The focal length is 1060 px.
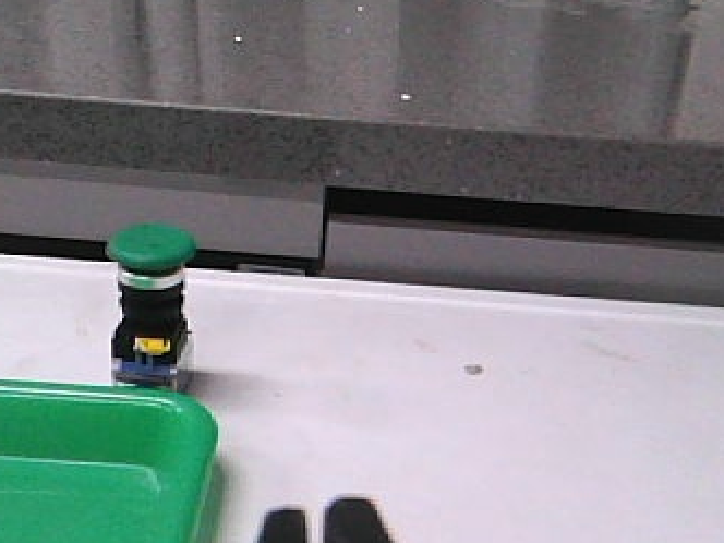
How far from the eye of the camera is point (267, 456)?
45.2 cm

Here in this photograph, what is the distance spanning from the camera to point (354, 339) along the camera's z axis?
55.0 centimetres

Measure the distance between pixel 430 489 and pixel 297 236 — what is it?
0.210m

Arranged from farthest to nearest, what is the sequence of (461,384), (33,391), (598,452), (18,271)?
1. (18,271)
2. (461,384)
3. (598,452)
4. (33,391)

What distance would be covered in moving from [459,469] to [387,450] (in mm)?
32

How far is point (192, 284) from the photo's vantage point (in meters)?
0.597

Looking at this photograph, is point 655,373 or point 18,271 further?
point 18,271

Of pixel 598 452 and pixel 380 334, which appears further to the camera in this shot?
pixel 380 334

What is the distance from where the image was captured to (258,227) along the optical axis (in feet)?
1.984

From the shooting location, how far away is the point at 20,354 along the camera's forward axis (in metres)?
0.515

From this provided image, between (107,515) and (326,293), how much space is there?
21.7 cm

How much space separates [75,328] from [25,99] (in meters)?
0.132

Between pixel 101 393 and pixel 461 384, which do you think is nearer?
pixel 101 393

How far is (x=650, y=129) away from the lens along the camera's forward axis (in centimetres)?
58.2

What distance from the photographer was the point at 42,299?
0.568 meters

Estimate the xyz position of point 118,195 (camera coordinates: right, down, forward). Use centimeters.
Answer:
(-13.8, -4.3, 60.2)

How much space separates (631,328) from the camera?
22.61 inches

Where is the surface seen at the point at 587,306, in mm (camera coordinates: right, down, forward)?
(125, 19, 596)

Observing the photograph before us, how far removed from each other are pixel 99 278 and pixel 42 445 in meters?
0.174

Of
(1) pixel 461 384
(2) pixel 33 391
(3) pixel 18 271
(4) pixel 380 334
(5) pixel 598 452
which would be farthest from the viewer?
(3) pixel 18 271

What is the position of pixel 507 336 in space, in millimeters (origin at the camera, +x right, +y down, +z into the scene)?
(76, 34, 560)

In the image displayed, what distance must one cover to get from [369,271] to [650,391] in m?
0.176

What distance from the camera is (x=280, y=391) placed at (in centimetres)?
50.0
